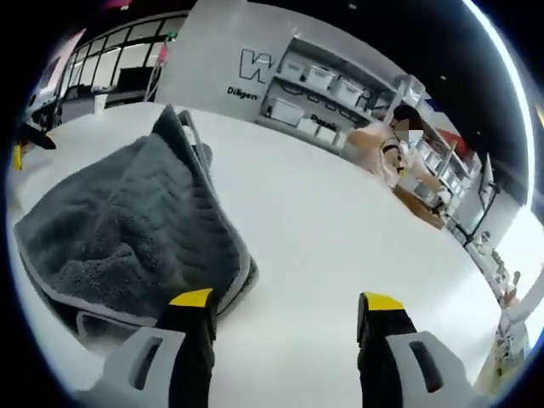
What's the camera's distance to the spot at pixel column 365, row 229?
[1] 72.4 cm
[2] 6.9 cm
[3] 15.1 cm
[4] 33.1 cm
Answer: [4] 33.1 cm
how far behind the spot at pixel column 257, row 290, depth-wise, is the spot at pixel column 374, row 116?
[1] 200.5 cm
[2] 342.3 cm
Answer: [1] 200.5 cm
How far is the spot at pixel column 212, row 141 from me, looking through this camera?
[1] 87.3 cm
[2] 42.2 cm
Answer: [2] 42.2 cm
